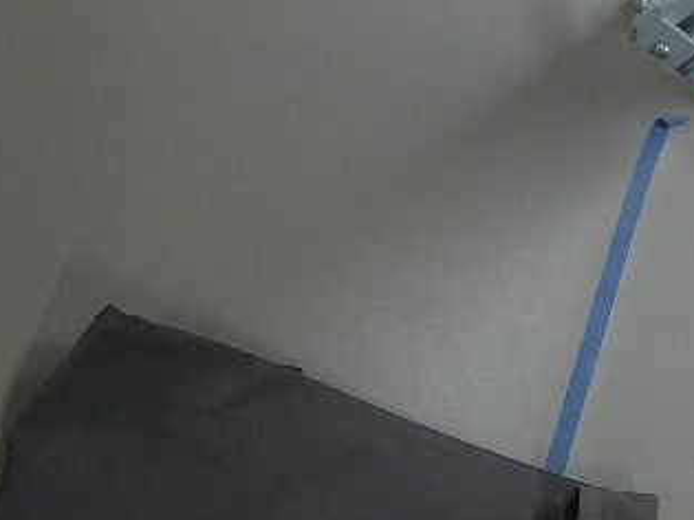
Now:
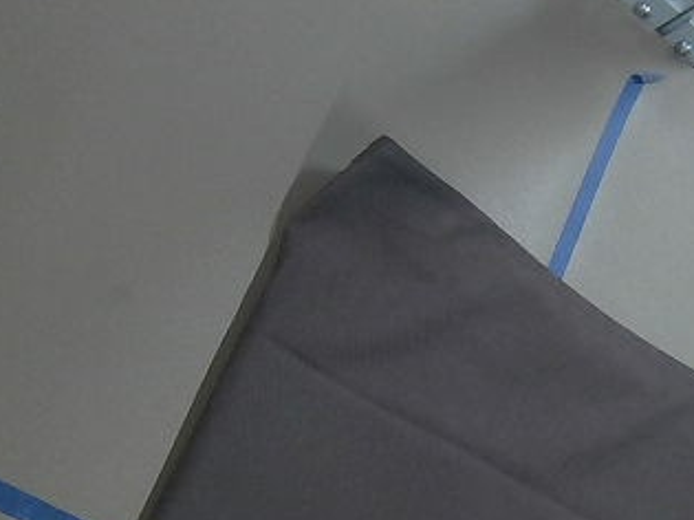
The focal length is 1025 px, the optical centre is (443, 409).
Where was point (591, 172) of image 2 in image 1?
[621, 229]
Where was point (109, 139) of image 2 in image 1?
[94, 255]
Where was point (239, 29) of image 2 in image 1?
[227, 121]
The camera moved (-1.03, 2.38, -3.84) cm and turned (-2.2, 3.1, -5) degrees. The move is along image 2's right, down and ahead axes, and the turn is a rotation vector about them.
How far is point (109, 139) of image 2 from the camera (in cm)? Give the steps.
In image 1: (94, 255)
Lens distortion: small
With the camera's turn undone = (94, 255) rotated by (2.2, -3.1, 5) degrees = (45, 178)
Disparity in x = 45 − 109 = -64 px
Pixels from centre = 45 − 443 = -398 px
Depth = (focal length × move right − pixels from centre × move ahead) ÷ disparity = (1025 × (-1.03) − (-398) × (-3.84)) ÷ (-64) = (-1055.75 − 1528.32) ÷ (-64) = -2584.07 ÷ (-64) = 40.4 cm
